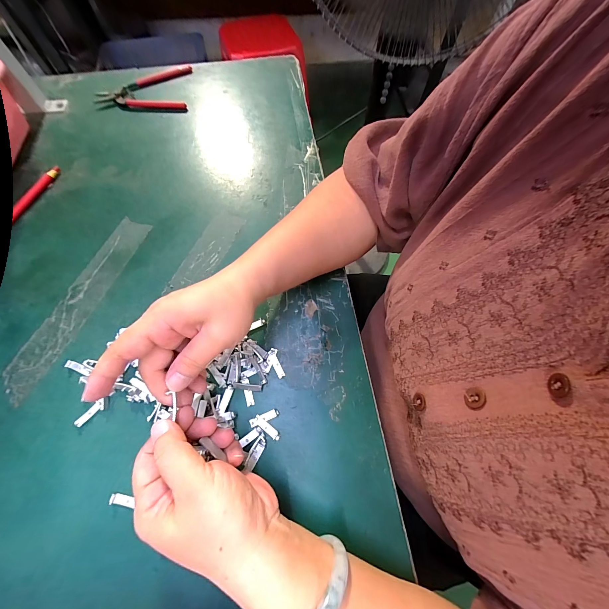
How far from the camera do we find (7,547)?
0.725 feet

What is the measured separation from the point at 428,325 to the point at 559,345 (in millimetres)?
74

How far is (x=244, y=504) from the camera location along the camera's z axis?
6.27 inches

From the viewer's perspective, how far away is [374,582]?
0.581 feet

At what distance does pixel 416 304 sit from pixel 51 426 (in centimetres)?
35.6

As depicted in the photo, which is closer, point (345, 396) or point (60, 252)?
point (345, 396)

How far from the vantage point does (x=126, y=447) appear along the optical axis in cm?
25.0

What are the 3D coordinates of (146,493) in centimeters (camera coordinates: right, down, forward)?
(-9.9, 11.9, 16.7)

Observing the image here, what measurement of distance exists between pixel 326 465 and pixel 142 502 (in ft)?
0.471

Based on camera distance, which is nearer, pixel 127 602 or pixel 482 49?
pixel 482 49

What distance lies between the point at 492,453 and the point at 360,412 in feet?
0.400

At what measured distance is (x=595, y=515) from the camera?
111mm

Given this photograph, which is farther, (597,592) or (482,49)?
(482,49)

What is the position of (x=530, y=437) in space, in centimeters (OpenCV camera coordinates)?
(11.6, 6.9, 13.7)

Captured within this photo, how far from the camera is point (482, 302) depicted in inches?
6.91

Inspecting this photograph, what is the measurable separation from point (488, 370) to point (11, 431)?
414mm

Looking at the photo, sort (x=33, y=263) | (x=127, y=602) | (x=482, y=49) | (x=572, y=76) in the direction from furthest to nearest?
1. (x=33, y=263)
2. (x=127, y=602)
3. (x=482, y=49)
4. (x=572, y=76)

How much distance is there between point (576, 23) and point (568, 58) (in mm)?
15

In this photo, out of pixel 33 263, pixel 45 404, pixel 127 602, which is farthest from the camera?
pixel 33 263

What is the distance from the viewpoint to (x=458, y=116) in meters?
0.187

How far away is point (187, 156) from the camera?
393mm

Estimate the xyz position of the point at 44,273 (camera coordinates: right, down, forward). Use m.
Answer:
(-0.313, -0.037, 0.319)

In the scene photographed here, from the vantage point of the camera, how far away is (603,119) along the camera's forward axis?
0.129m
